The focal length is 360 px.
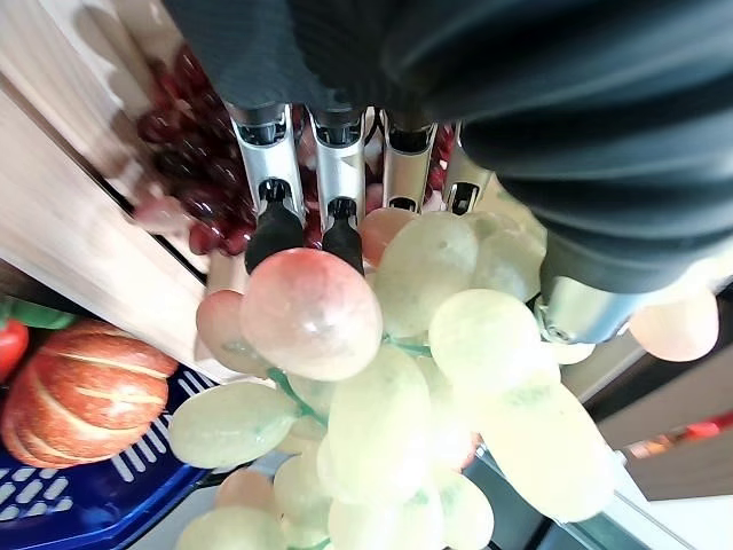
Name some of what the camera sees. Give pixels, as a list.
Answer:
- green grapes (378, 379)

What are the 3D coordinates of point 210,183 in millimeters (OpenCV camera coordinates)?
(-89, -61, 198)

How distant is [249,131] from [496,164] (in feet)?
0.246

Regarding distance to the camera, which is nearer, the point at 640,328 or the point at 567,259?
the point at 567,259

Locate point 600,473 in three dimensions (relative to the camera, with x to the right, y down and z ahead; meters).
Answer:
(0.049, 0.038, 0.077)

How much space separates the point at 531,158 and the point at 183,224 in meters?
0.210

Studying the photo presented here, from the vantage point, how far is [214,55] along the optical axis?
68mm

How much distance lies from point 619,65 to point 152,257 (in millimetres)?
238

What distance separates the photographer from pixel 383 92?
0.067 m

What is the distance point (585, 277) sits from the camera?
2.79 inches

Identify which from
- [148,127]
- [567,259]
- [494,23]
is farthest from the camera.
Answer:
[148,127]

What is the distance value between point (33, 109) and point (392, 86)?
0.178 metres

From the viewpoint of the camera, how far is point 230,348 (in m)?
0.117

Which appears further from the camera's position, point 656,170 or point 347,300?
point 347,300

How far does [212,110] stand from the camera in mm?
186

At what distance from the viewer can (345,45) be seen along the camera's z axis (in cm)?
5.7

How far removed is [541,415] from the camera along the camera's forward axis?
0.265 ft

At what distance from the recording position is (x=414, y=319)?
0.096m
